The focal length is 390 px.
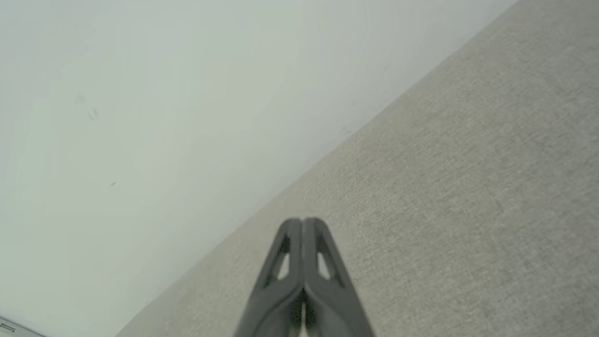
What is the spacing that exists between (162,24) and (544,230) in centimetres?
53.4

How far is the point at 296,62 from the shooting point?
57.3cm

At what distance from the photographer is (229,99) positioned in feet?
1.983

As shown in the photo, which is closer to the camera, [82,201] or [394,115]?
[394,115]

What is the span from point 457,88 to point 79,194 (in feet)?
2.194

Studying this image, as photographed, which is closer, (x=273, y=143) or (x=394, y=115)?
(x=394, y=115)

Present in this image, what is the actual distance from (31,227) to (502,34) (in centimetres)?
85.5

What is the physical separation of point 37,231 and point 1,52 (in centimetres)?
35.5

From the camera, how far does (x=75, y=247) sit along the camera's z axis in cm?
77.5

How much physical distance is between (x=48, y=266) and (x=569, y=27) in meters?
0.959

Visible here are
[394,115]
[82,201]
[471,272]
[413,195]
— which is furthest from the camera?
[82,201]

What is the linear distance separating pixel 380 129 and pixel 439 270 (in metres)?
0.207

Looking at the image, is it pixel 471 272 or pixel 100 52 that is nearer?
pixel 471 272

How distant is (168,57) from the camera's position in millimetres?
575

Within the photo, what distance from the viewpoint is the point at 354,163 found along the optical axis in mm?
388

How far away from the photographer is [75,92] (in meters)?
0.608

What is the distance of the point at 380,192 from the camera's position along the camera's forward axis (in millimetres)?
313

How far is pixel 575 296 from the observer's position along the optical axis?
0.518ft

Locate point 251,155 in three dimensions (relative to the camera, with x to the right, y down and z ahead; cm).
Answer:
(-8.2, -2.2, 65.1)

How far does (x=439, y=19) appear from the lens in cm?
53.8

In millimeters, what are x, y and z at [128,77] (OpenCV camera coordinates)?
(-259, -137, 593)

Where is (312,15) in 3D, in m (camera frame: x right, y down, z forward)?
(0.017, -0.206, 0.542)

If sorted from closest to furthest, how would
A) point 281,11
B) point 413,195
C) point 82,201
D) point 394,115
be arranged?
point 413,195 < point 394,115 < point 281,11 < point 82,201
